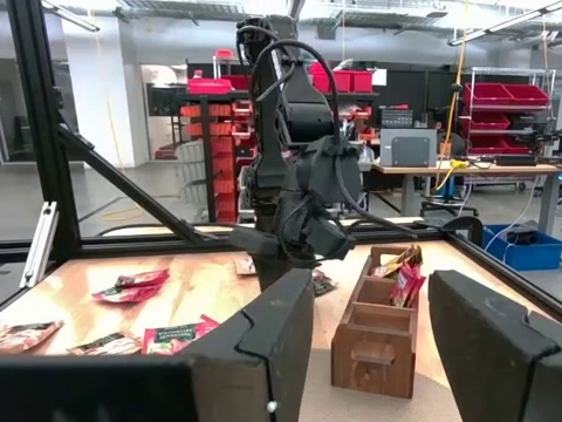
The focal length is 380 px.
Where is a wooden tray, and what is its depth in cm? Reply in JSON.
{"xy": [372, 363], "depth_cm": 36.1}
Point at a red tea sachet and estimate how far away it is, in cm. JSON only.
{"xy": [19, 338], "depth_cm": 43.5}
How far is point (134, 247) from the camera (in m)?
0.707
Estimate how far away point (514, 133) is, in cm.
430.5
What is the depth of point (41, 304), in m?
0.523
